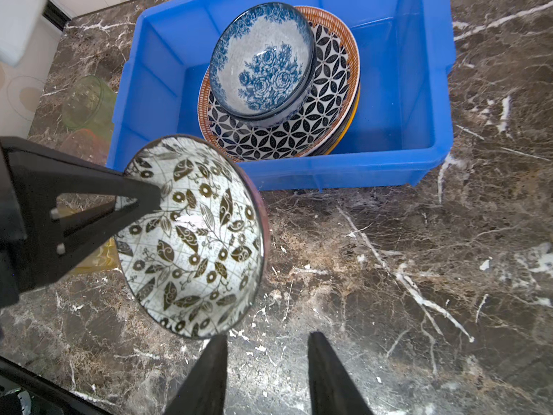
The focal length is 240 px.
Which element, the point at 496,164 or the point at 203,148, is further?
the point at 496,164

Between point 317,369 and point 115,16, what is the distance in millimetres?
748

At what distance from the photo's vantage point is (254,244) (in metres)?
0.170

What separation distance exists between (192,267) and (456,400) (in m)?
0.264

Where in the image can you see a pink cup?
(84,143)

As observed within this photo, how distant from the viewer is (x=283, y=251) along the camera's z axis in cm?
30.6

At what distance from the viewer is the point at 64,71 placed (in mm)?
551

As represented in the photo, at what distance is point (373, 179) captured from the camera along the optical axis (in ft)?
0.862

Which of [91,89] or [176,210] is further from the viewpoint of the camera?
[91,89]

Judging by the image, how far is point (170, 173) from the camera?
0.173 m

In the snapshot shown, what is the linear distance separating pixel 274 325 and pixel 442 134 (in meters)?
0.245

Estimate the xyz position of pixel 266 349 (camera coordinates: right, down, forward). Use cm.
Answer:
(-1.2, 15.7, 28.6)

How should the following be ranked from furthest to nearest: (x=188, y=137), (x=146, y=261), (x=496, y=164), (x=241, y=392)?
1. (x=241, y=392)
2. (x=496, y=164)
3. (x=146, y=261)
4. (x=188, y=137)

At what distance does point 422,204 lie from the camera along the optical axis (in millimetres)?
271

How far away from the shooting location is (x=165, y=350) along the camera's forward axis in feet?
1.065

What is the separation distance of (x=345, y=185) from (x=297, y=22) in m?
0.167

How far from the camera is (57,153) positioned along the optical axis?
137 mm

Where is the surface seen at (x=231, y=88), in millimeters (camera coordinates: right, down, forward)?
(-54, -132, 288)
